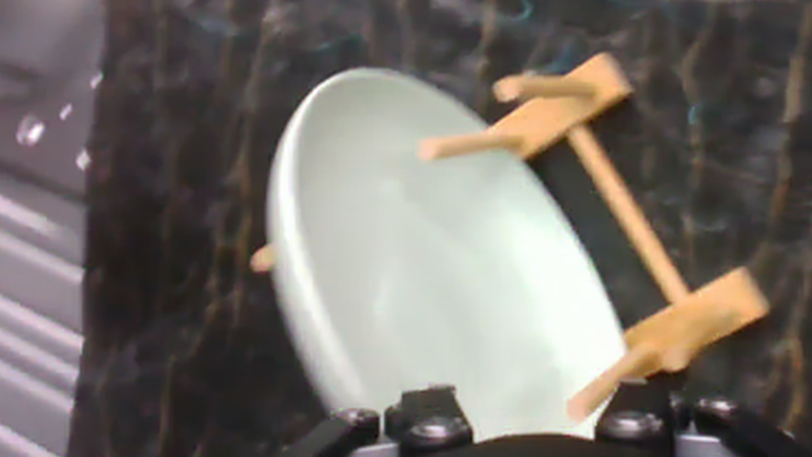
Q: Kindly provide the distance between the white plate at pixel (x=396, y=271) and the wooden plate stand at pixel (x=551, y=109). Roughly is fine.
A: 4 inches or so.
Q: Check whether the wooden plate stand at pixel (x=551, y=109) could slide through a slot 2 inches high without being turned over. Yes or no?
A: no
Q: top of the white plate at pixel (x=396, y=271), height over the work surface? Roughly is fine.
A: It reaches 8 inches.
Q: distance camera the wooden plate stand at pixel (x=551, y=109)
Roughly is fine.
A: Close to 18 inches.
